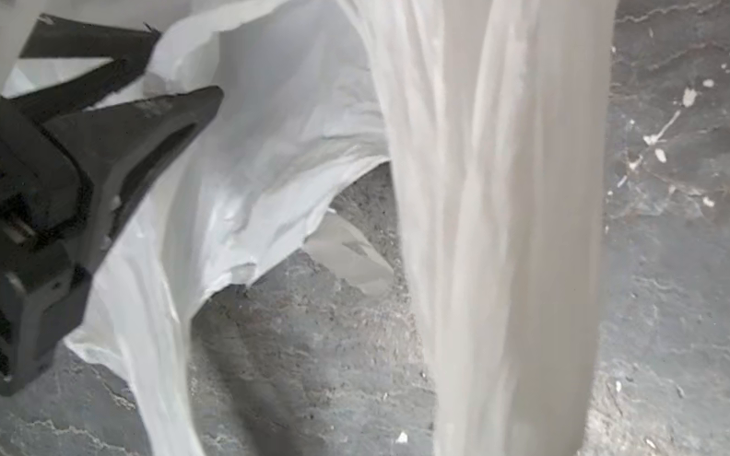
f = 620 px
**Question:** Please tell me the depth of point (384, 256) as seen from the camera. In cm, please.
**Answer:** ~26.2 cm

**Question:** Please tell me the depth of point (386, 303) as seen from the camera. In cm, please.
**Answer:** ~26.4 cm

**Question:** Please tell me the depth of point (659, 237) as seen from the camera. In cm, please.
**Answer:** ~19.7 cm

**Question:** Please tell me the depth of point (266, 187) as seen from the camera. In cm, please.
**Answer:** ~28.0 cm

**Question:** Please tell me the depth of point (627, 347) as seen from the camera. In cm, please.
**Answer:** ~20.8 cm

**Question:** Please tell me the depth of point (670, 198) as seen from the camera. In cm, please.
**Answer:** ~19.3 cm

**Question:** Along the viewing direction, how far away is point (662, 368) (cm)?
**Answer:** ~20.1 cm

